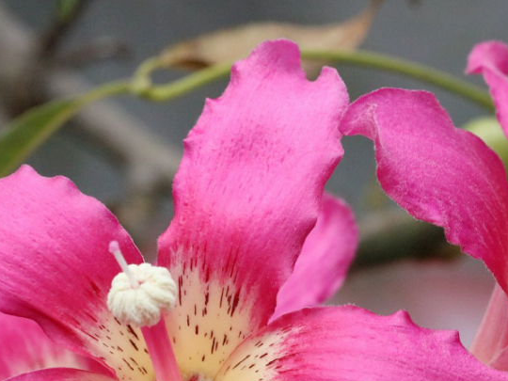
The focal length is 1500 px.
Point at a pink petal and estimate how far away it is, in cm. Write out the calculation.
Position in the image: (250, 197)
Endpoints: (192, 370), (295, 47)
Span in pixels = sqrt((295 - 192)^2 + (370 - 47)^2) = 339 px
Physical span ≈ 6.4 cm
Depth = focal length * physical span / span in pixels = 1500 * 6.4 / 339 = 28.3 cm
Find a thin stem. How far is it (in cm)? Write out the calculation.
Position in the image: (315, 55)
Endpoints: (135, 77), (483, 89)
Span in pixels = sqrt((483 - 135)^2 + (89 - 77)^2) = 348 px
Physical span ≈ 8.9 cm
Depth = focal length * physical span / span in pixels = 1500 * 8.9 / 348 = 38.4 cm
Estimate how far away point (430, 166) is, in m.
0.277
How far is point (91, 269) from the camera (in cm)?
28.9
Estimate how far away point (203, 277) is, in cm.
29.4
